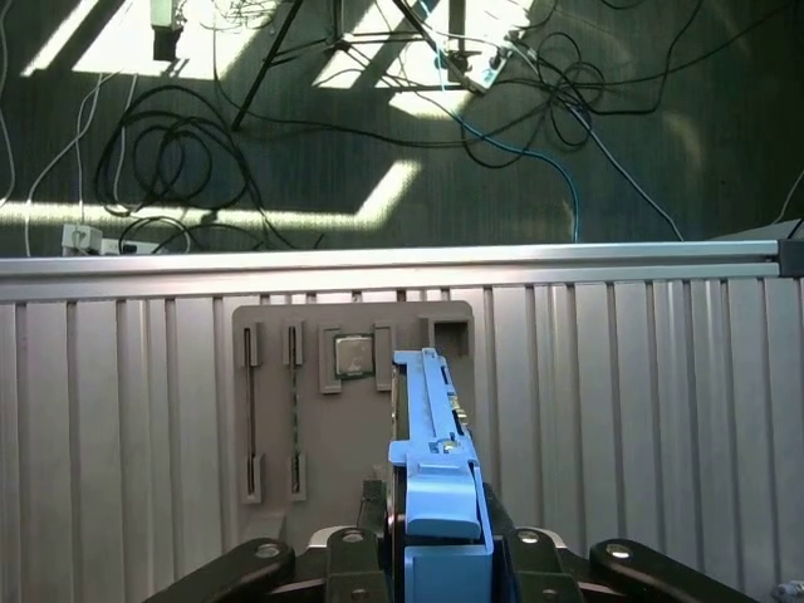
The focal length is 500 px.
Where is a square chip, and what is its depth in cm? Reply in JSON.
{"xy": [354, 356], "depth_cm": 42.3}
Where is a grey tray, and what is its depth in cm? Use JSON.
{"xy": [341, 466], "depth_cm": 42.6}
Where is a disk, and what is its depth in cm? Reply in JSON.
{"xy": [430, 429], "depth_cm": 16.0}
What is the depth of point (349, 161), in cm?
128.6
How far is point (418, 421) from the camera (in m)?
0.165
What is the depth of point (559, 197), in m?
1.354
